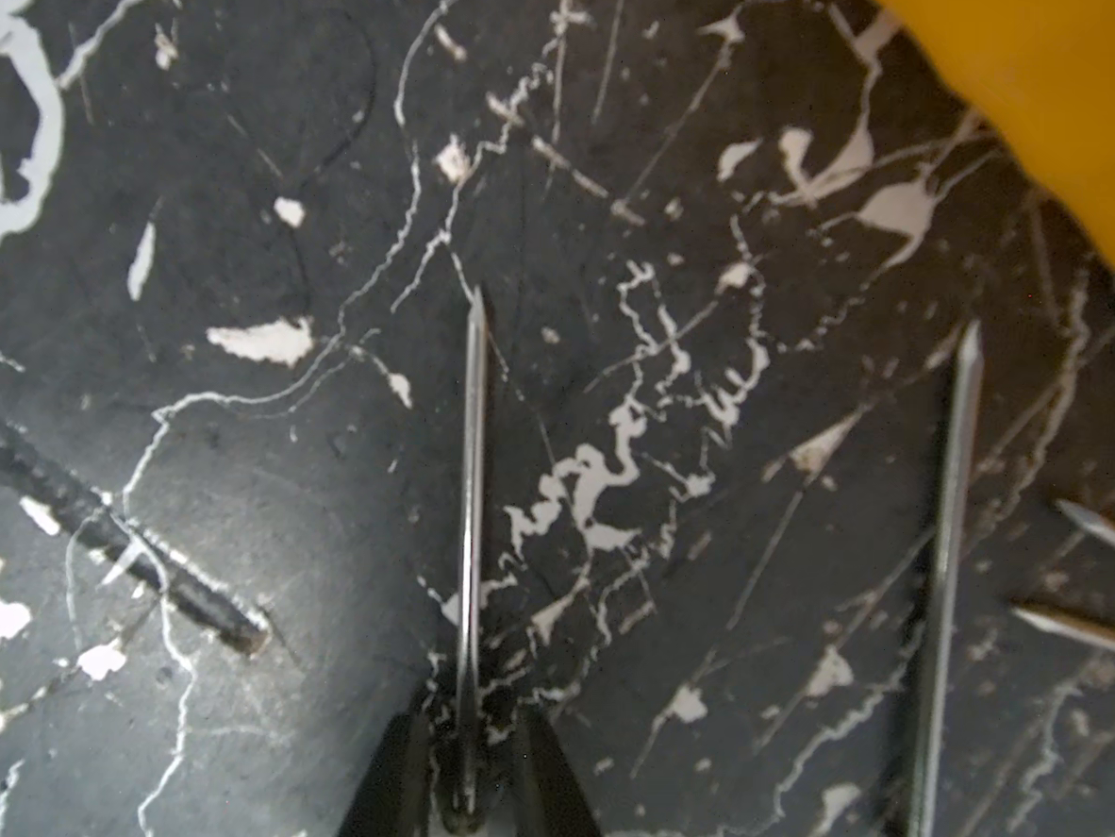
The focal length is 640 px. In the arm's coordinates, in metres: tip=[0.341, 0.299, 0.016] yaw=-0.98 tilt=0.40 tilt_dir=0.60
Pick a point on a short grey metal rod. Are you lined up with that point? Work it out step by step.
Short grey metal rod: pixel (1096, 524)
Going straight down, the gripper lands at: (474, 738)
Error right in the image ≈ 0.089 m
Error up in the image ≈ 0.033 m
Image right, in the arm's axes = (cos(yaw), sin(yaw)) = (cos(-0.98), sin(-0.98)) = (0.557, -0.830)
Image up, in the arm's axes = (-sin(yaw), cos(yaw)) = (0.830, 0.557)
Move = error right × image right + error up × image up = 0.089 × (0.557, -0.830) + 0.033 × (0.830, 0.557) = (0.077, -0.055) m
New position = tip + move = (0.341, 0.299) + (0.077, -0.055) = (0.418, 0.244) m
Length of the move = √(0.077² + (-0.055)²) = 0.095 m
Lined up (within 0.02 m)? 0.095 ≥ 0.02, so no
